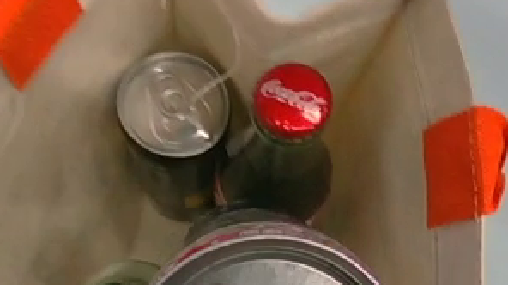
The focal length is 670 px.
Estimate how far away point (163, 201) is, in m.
0.420
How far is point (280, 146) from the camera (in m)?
0.248
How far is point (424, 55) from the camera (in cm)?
25.1
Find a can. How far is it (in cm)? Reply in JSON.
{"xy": [170, 97], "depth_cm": 32.7}
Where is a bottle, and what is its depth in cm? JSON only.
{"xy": [280, 174], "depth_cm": 27.6}
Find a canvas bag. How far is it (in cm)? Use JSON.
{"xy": [24, 201], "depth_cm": 29.2}
